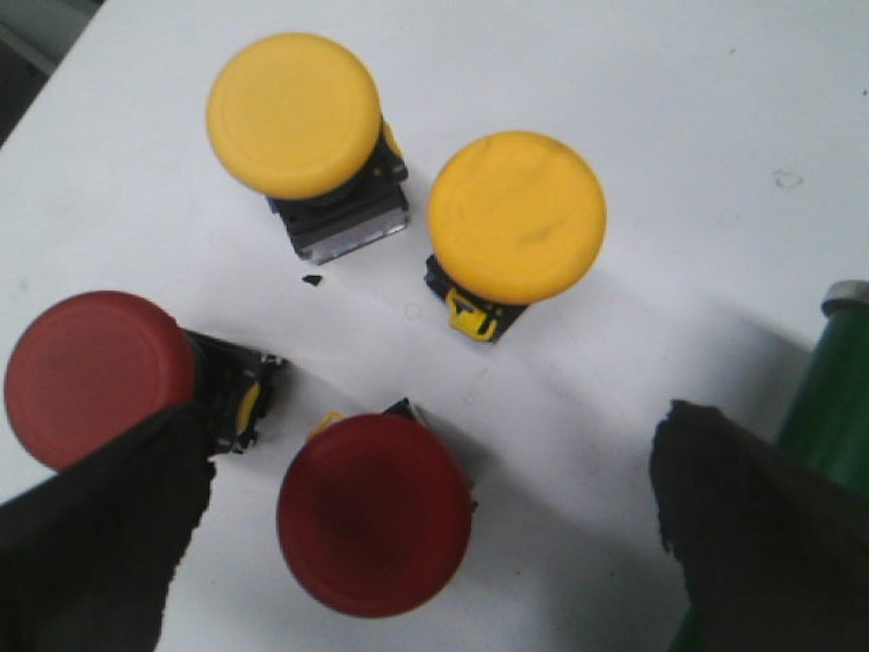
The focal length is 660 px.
the yellow button at pixel <518, 209> width estimate (mm): 37
Euclidean the round red button at pixel <375, 496>–the yellow button at pixel <518, 209> (mm): 65
the round red button at pixel <375, 496> width (mm): 38
the round red button at pixel <375, 496> depth (mm): 130
the yellow button at pixel <518, 209> depth value (mm): 140
